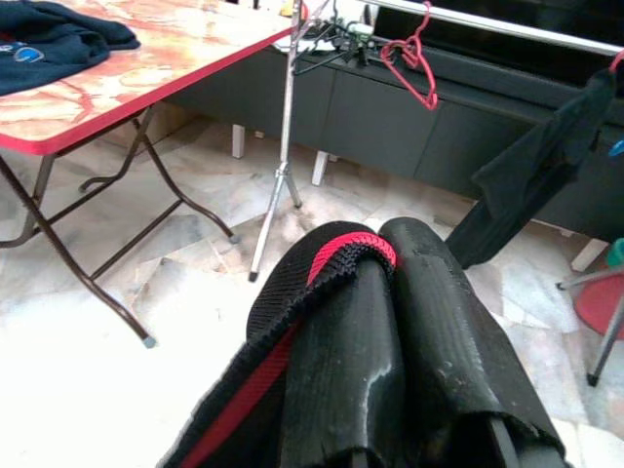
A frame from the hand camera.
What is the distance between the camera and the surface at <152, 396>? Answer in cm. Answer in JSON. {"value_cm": 90.2}
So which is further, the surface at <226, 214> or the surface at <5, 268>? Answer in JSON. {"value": "surface at <226, 214>"}
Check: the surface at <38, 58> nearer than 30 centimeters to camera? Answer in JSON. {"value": false}
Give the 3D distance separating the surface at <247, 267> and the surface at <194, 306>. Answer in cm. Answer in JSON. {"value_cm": 20.5}
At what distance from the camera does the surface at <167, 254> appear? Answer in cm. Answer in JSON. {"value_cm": 120.6}
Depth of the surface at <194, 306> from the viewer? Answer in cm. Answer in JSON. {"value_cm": 108.9}
